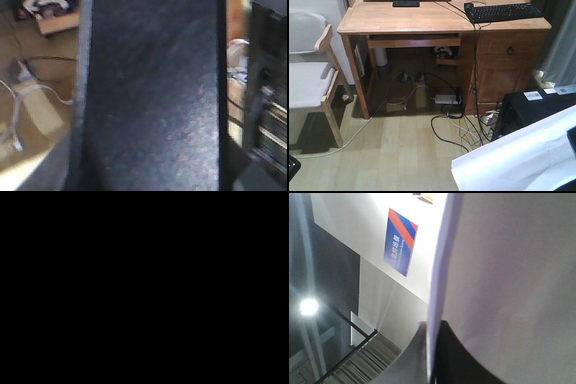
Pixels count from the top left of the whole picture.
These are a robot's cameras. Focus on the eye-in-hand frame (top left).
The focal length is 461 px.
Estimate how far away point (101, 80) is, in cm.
10.1
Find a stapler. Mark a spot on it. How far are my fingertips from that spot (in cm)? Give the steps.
Where the fingertips would meet: at (144, 157), depth ≈ 12.0 cm
Stapler: at (151, 26), depth ≈ 10.6 cm
Ahead = object depth − fingertip depth = 10.6 − 12.0 = -1.4 cm
Right of the fingertips ≈ 0.2 cm
Down from the fingertips ≈ -3.4 cm
Distance = √(ahead² + right² + down²) = √((-1.4)² + 0.2² + (-3.4)²) = 3.7 cm
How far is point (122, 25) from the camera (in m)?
0.106
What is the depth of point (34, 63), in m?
1.910
